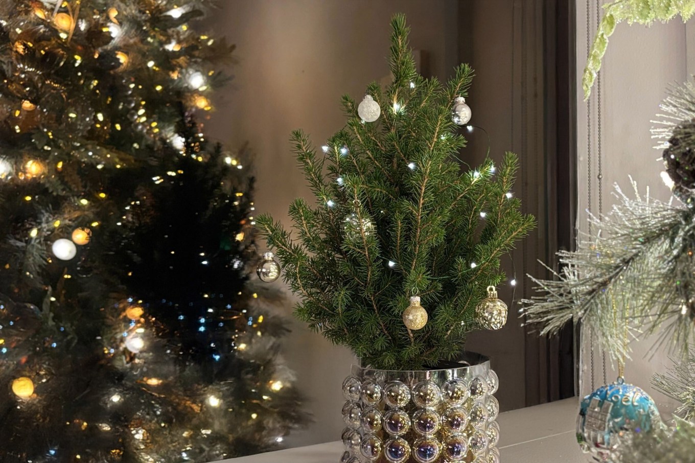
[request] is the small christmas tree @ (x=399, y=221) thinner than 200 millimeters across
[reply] No.
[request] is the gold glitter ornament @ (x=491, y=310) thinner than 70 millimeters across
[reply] Yes.
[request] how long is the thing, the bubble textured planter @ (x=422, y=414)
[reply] Roughly 155 millimeters.
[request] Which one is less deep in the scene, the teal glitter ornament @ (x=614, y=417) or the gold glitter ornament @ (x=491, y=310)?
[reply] The teal glitter ornament.
